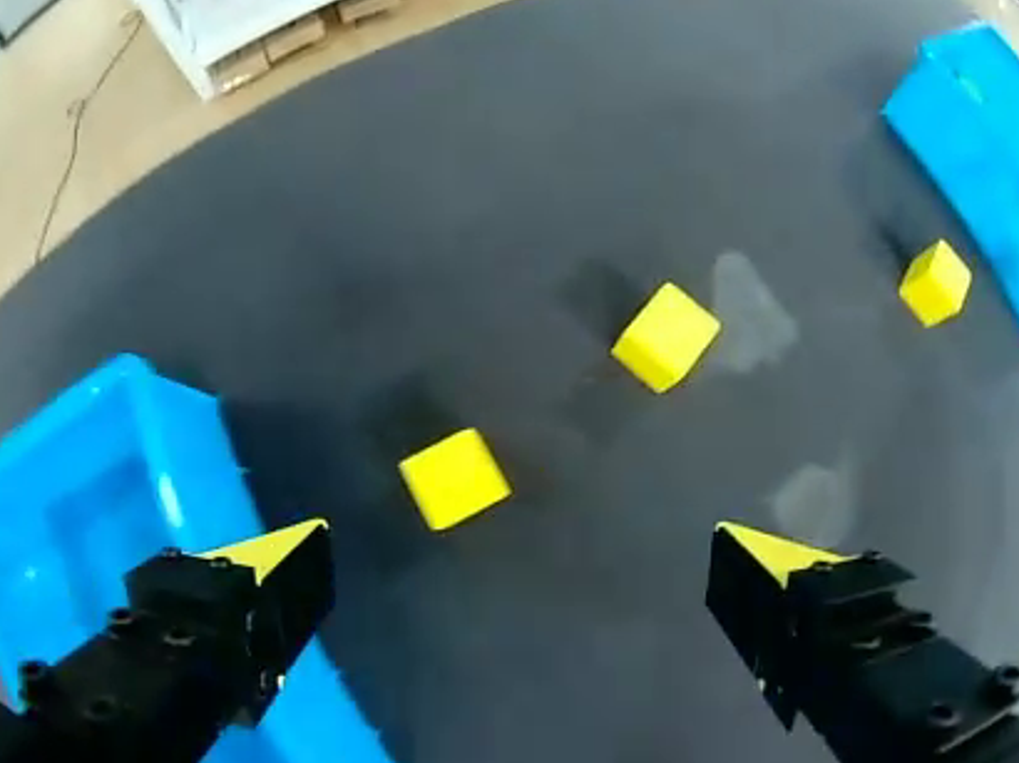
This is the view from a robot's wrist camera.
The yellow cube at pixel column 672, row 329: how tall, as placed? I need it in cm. It stands 3.1 centimeters high.
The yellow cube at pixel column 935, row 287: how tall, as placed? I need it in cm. It's 3.2 centimeters tall.
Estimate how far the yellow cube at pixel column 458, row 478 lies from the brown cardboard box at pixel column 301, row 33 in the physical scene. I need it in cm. Around 147.3 centimeters, point to point.
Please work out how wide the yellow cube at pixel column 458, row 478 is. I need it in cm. roughly 3.3 centimeters
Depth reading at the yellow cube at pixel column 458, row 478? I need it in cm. I'd say 19.2 centimeters.
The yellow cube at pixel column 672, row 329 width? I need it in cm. It measures about 3.0 centimeters.
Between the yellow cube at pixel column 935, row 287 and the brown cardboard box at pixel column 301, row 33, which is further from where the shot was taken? The more distant is the brown cardboard box.
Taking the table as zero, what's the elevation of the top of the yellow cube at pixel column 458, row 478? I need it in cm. It reaches 2.9 centimeters.
